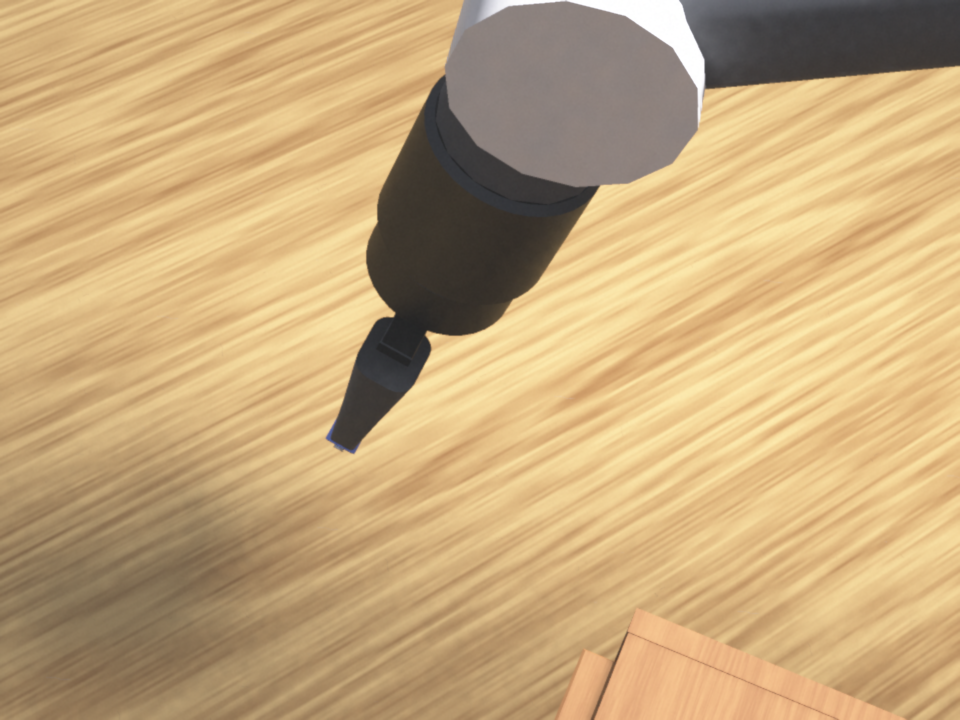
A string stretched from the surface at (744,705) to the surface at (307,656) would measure 13.9 inches.
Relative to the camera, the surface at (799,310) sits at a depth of 44.4 inches.
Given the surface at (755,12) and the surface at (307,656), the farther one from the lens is the surface at (307,656).
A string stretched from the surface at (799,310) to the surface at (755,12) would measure 21.2 inches.
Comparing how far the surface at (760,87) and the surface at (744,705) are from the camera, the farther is the surface at (760,87).
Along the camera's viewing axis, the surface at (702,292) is 44.3 inches out.
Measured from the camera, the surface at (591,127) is 25.0 inches away.
